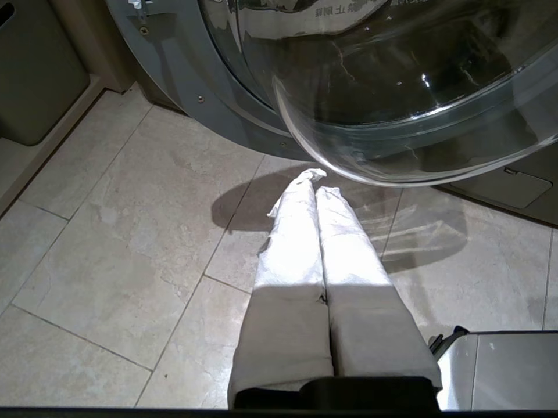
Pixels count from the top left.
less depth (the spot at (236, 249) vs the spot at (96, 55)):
the spot at (236, 249)
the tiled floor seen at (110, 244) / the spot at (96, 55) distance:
50.8 centimeters
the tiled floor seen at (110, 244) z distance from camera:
86.0 centimeters
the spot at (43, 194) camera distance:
93.1 centimeters
